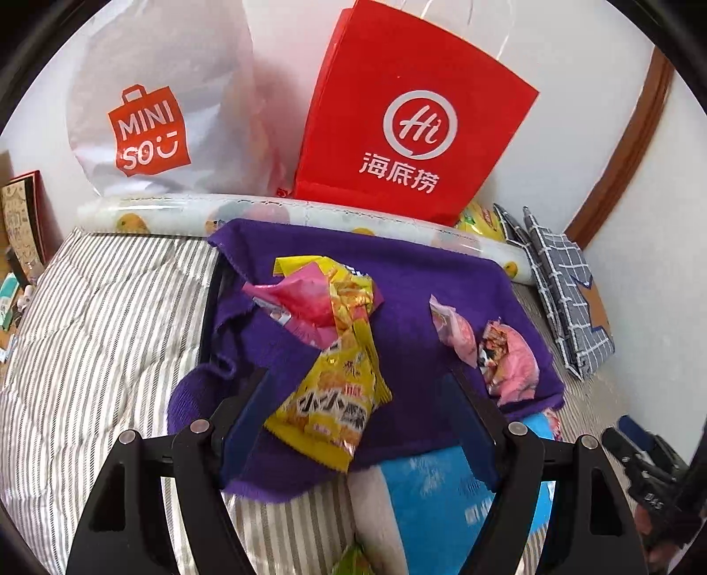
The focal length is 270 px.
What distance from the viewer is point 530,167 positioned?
0.42 meters

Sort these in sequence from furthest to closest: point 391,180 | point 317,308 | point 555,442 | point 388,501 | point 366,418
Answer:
point 391,180
point 317,308
point 366,418
point 388,501
point 555,442

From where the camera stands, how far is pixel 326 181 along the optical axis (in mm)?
291

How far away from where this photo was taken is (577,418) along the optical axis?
255mm

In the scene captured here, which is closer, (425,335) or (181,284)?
(181,284)

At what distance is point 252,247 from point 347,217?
0.329ft

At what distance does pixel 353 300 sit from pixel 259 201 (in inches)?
5.66

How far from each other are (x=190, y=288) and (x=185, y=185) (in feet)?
0.35

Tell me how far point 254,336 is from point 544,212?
0.66 metres

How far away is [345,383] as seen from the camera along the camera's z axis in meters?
0.15

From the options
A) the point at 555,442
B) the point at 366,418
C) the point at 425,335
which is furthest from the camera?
the point at 425,335

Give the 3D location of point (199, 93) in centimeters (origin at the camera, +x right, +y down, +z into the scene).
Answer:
(-13.5, -17.6, 14.8)

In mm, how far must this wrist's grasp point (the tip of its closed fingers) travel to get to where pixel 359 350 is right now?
33

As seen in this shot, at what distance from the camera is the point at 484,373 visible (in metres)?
0.24

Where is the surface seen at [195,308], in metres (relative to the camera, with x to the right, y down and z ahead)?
(-0.138, 0.006, 0.199)

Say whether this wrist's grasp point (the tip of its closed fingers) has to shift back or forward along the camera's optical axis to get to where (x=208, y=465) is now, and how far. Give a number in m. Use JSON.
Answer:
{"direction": "back", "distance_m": 0.074}

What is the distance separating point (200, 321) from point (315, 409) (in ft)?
0.41

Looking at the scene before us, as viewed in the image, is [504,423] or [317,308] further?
[317,308]

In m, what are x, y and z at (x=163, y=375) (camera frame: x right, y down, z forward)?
(-0.142, 0.054, 0.154)

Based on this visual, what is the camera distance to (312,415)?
0.14m

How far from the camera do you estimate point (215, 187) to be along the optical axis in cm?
23.1

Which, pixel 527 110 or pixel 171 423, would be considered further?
pixel 527 110

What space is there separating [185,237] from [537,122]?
1.954 ft

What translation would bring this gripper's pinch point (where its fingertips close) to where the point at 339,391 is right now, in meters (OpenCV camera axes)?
(-0.011, 0.014, 0.012)

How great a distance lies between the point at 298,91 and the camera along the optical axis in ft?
0.92

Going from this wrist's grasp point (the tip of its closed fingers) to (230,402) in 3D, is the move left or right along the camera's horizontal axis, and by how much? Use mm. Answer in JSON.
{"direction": "left", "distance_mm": 44}

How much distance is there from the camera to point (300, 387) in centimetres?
15.4
